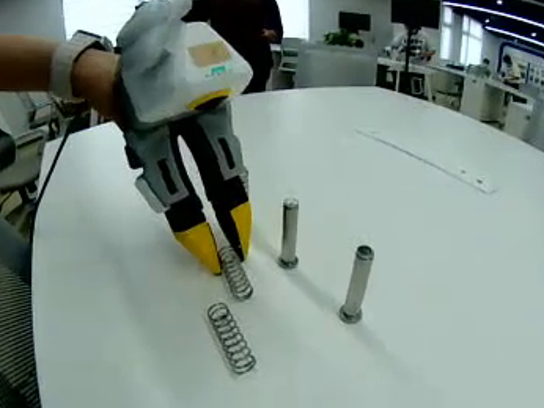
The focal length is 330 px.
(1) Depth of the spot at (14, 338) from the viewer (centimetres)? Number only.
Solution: 22.8
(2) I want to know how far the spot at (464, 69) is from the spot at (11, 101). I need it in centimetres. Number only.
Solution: 679.3
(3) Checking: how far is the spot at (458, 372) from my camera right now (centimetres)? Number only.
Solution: 17.9
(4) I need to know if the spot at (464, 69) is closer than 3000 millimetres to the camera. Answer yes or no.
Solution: No
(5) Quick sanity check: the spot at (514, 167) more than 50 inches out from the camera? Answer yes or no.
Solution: No
